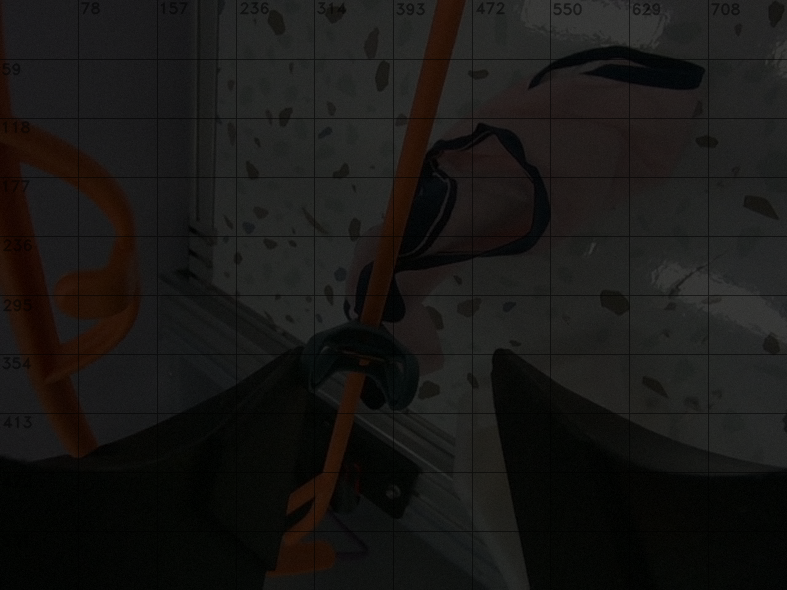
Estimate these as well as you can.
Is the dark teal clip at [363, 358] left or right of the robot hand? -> Left
